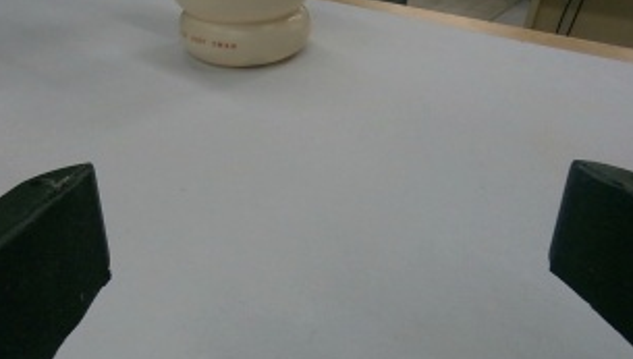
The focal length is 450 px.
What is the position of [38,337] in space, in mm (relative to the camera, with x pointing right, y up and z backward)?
(-42, -24, -66)

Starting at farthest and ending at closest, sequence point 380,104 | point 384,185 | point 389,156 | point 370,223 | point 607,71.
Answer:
point 607,71 → point 380,104 → point 389,156 → point 384,185 → point 370,223

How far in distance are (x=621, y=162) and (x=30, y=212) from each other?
0.885ft

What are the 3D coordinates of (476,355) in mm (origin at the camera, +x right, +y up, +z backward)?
(53, -59, -151)

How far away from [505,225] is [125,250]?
6.50 inches

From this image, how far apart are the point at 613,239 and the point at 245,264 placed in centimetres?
13.2

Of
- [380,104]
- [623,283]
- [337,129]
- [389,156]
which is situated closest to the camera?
[623,283]

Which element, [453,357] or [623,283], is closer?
[623,283]

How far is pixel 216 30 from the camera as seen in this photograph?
31.3cm

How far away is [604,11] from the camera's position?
4.324 feet

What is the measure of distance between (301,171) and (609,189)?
0.539ft

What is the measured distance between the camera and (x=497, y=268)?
0.597 feet

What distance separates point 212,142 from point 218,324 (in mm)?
123

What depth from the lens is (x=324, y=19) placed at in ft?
1.418

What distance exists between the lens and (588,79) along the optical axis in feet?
1.070

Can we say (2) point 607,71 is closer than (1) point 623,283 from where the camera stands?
No

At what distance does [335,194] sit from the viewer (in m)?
0.219

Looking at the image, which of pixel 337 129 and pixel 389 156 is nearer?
pixel 389 156

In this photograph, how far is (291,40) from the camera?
334mm

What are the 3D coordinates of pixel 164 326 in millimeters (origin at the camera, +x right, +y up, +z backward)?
(-54, -52, -157)

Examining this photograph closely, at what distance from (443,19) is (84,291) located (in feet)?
1.591

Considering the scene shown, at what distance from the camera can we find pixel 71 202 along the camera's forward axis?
2.97 inches

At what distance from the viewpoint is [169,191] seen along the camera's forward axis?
21.8cm
